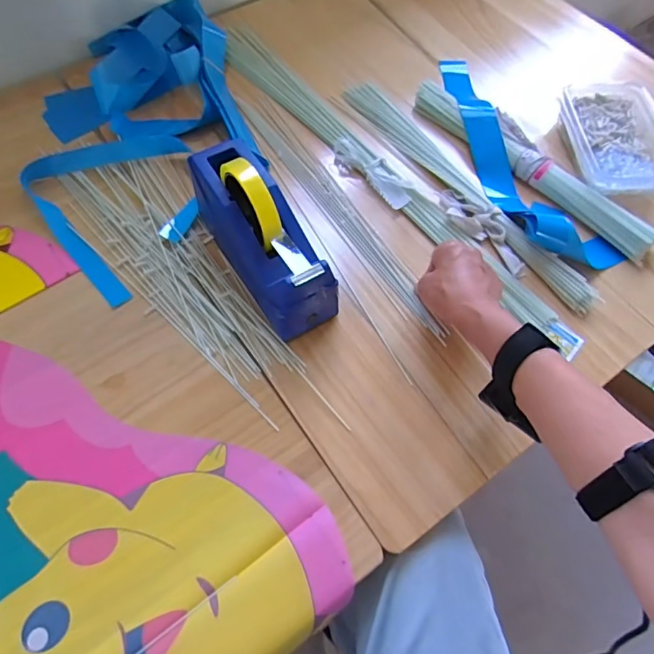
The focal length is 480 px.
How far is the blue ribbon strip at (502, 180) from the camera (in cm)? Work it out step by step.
Edges: (438, 62), (607, 268)
Real span ≈ 34.9 cm
Span in the image = √((607 - 438)² + (268 - 62)²) = 266 px
Distance from the camera = focal length · real span / span in the image = 480 · 34.9 / 266 = 63.0 cm
